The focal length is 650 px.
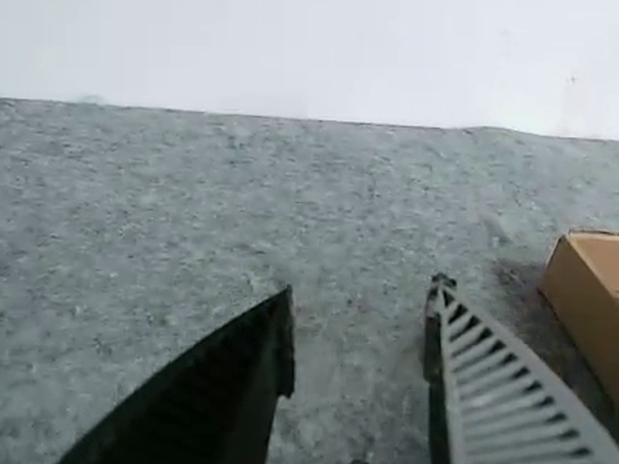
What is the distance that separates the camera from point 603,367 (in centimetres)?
31.3

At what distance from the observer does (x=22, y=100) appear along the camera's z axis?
0.42 metres

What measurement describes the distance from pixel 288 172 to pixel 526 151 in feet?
0.71

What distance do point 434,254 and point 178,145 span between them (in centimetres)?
17.4

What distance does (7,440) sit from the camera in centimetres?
23.1

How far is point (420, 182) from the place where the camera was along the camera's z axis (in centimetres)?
43.6

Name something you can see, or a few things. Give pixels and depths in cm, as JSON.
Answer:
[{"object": "cardboard box", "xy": [616, 314], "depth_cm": 30.4}, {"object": "grey mat", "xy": [88, 237], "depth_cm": 32.5}]

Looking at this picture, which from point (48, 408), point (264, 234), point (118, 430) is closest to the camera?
point (118, 430)

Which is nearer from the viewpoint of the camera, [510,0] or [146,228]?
[146,228]

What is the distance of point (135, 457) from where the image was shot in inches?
3.53

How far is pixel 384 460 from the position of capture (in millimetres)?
253

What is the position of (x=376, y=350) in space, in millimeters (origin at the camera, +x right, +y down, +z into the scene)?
(31, 55, 300)

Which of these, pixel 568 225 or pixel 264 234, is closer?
pixel 264 234

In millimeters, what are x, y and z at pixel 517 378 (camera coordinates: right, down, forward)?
(34, 24, 105)

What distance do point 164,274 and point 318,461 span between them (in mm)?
119

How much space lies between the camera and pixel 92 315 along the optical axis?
284mm

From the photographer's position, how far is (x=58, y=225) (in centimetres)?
32.7

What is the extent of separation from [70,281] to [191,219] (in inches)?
2.97
